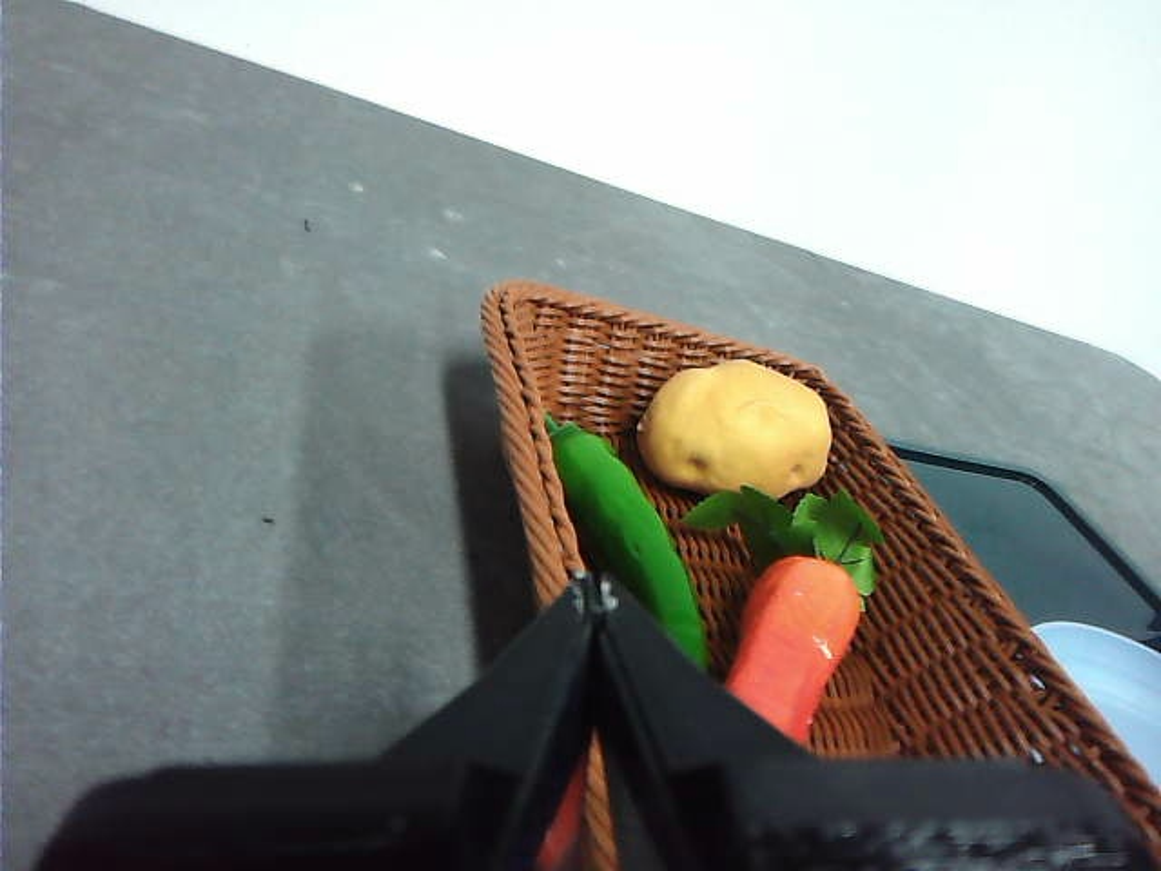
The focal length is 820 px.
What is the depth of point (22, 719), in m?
0.203
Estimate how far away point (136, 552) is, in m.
0.255
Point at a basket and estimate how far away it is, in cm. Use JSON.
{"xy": [946, 672], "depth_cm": 31.0}
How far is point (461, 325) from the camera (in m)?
0.453
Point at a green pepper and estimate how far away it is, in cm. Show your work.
Location: (623, 530)
Edge pixels: (596, 559), (660, 520)
Size in the image = √((660 - 596)² + (559 - 520)²) = 75 px
True size ≈ 2.7 cm
Depth = focal length × true size / size in the image = 820 × 2.7 / 75 = 29.5 cm
